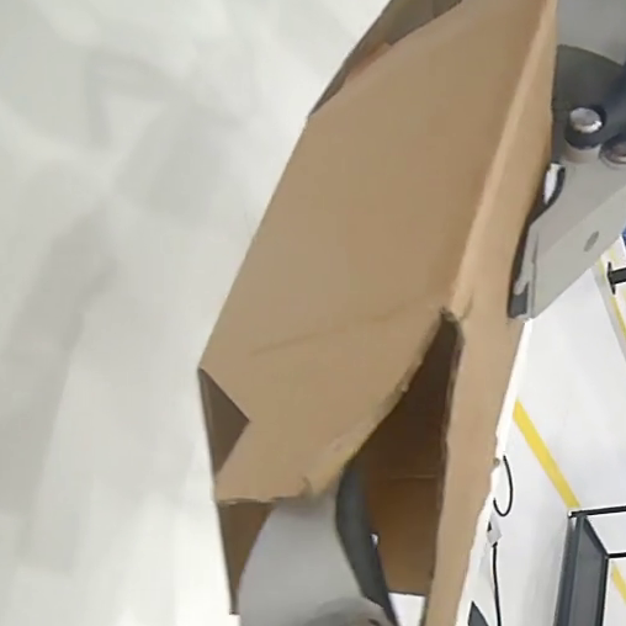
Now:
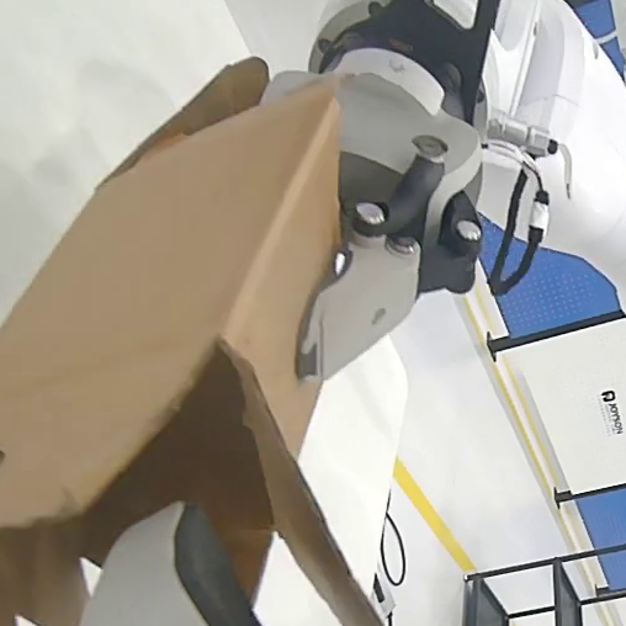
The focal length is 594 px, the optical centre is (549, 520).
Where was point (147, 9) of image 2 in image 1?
out of view
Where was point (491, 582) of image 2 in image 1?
[594, 520]
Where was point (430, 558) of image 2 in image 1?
[537, 492]
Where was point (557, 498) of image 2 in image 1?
out of view
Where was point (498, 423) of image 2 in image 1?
[612, 359]
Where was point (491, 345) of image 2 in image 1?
[611, 277]
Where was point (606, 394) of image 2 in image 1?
out of view
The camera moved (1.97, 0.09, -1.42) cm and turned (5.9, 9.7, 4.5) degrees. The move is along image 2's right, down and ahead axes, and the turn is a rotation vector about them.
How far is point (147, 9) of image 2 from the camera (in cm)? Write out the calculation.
In image 1: out of view, so can't triangulate
Depth by eye ~ 35.8 cm
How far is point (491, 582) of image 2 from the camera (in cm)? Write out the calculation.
In image 1: (594, 520)
Lens distortion: small
With the camera's turn undone = (594, 520) rotated by (-5.9, -9.7, -4.5) degrees = (495, 582)
Parallax in x = 495 - 491 = 4 px, too small to triangulate
Depth by eye ~ 261.4 cm
